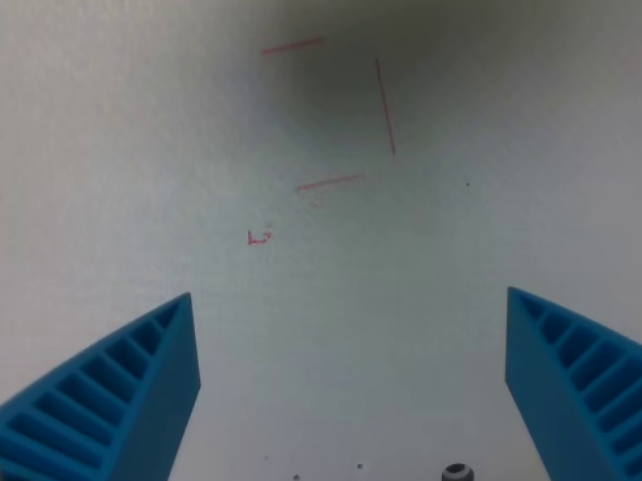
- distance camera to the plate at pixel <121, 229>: no plate in view
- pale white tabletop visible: yes
